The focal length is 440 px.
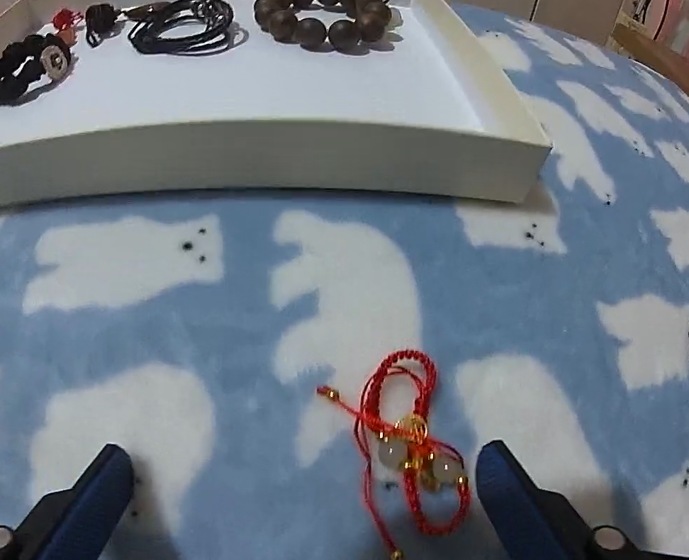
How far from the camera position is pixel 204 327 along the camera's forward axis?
13.0 cm

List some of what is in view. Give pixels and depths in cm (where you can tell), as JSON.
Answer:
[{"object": "white tray", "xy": [190, 160], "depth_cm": 14.7}, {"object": "red string bracelet", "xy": [406, 444]}, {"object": "black cord bracelet", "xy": [179, 25]}, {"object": "dark charm bracelet", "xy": [27, 68]}, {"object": "brown bead bracelet", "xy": [325, 15]}]

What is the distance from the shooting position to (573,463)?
12.0 centimetres

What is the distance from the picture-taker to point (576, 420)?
0.423 ft

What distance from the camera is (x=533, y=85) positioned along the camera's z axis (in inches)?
10.14

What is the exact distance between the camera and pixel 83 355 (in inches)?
4.66

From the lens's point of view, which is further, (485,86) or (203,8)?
(203,8)

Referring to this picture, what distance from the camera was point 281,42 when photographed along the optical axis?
0.795 feet

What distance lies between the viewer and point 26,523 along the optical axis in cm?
6.0

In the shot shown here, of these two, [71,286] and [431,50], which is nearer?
[71,286]

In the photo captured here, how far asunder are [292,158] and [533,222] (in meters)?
0.106

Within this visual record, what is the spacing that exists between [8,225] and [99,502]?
0.131 m

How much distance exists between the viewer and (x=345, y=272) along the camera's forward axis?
149 mm

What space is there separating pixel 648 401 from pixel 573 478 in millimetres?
52

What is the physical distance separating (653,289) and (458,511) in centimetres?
14.6

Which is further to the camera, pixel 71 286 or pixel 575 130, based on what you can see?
pixel 575 130

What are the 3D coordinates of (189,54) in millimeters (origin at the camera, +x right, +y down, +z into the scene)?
(-88, -137, 226)

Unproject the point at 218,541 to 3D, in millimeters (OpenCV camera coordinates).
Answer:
(-31, 67, 95)
